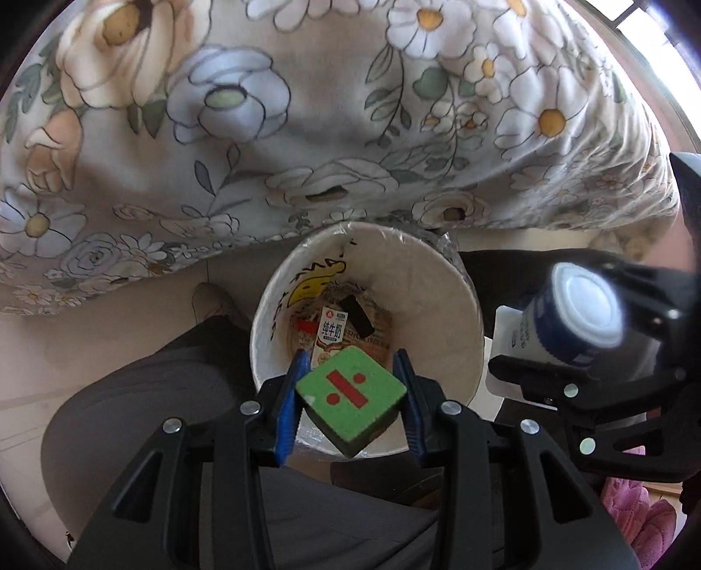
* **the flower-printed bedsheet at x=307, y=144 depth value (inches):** 4
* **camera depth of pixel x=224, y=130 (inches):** 3
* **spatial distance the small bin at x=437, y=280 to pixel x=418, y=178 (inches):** 7
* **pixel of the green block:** x=350, y=397
